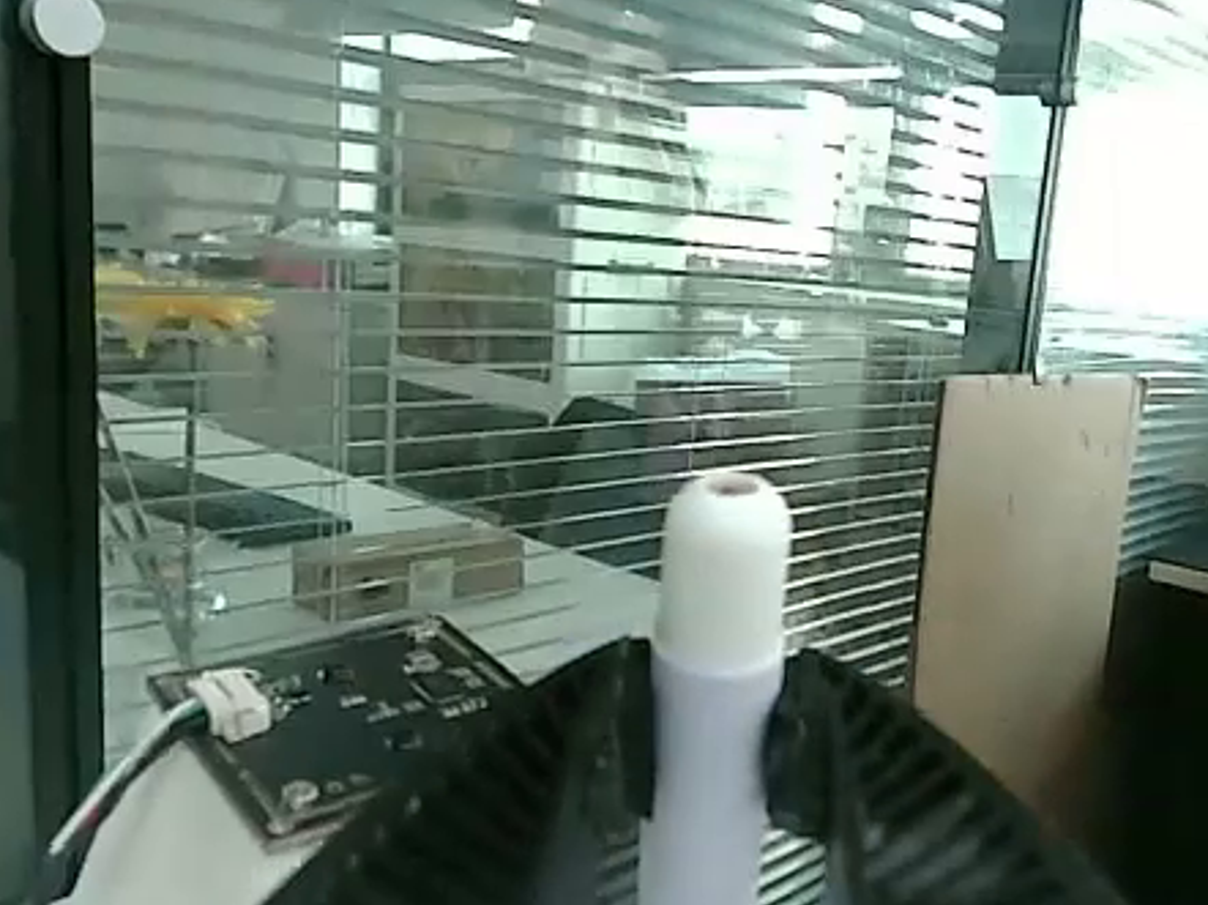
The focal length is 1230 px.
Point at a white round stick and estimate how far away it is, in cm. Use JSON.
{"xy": [728, 523], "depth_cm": 12.3}
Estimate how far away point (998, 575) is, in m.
1.420
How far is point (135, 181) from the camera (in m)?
0.636
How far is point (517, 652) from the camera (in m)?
0.926
